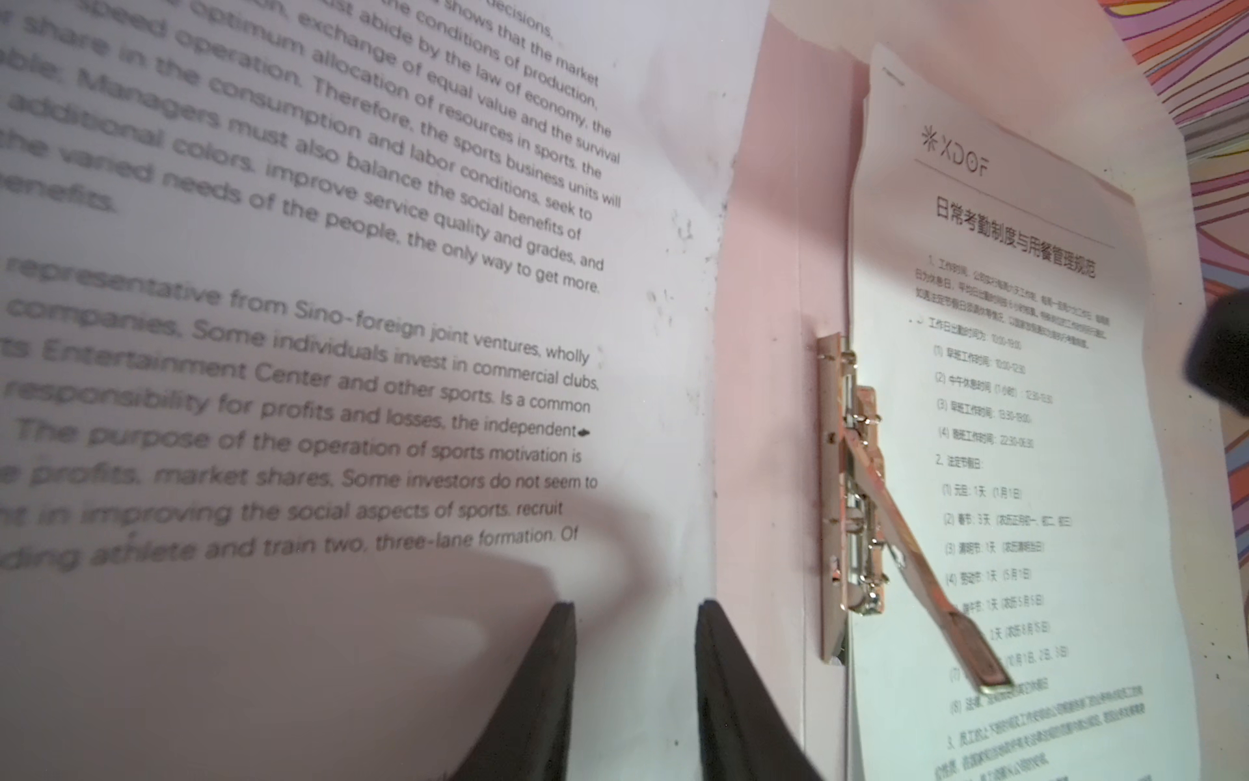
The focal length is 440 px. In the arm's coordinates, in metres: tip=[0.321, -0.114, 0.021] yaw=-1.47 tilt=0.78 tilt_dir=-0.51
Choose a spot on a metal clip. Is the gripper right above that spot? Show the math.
Metal clip: at (860, 519)
Spot straight below the gripper: (600, 619)
Gap right in the image ≈ 0.088 m
Gap up in the image ≈ 0.016 m
Image right, in the arm's axes = (cos(yaw), sin(yaw)) = (cos(-1.47), sin(-1.47)) = (0.101, -0.995)
Image up, in the arm's axes = (-sin(yaw), cos(yaw)) = (0.995, 0.101)
Move = gap right × image right + gap up × image up = 0.088 × (0.101, -0.995) + 0.016 × (0.995, 0.101) = (0.025, -0.086) m
Target = tip + move = (0.321, -0.114) + (0.025, -0.086) = (0.346, -0.200) m
Length of the move = √(0.025² + (-0.086)²) = 0.090 m
Lined up (within 0.02 m)? 0.090 ≥ 0.02, so no
